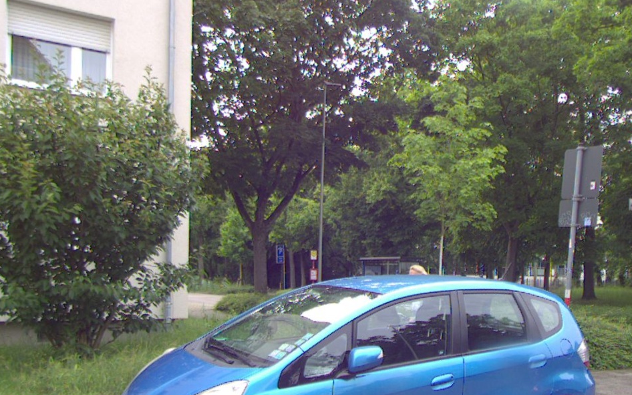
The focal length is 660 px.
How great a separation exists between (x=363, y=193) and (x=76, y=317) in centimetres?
3419

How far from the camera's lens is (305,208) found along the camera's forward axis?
44.4 meters

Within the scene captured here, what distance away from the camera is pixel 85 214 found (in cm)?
867

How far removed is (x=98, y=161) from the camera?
8.18 m

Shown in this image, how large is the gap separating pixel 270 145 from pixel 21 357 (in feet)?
53.6

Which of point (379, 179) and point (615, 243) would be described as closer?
point (615, 243)

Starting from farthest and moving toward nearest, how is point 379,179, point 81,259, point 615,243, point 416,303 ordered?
point 379,179, point 615,243, point 81,259, point 416,303

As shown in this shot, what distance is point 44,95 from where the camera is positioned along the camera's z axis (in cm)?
855

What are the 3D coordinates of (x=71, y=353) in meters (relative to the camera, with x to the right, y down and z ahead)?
(-3.24, 1.99, 8.68)

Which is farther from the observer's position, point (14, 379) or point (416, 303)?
point (14, 379)

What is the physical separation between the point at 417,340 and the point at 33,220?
500cm

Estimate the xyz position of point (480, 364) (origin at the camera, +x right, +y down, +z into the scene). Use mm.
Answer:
(1186, 1151, 4601)

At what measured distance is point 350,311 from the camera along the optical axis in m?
4.30

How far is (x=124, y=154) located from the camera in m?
8.70

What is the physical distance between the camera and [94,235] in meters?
8.82

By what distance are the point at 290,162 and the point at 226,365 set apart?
19.4m

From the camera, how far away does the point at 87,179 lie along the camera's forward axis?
27.5 feet

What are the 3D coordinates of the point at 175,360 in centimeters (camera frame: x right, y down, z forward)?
(-95, 106, 441)

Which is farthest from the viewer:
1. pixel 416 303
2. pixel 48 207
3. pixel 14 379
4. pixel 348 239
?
pixel 348 239

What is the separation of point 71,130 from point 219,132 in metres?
21.3

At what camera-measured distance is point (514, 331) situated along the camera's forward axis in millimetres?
5359

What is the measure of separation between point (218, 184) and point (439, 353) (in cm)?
2243

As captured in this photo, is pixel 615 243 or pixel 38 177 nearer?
pixel 38 177
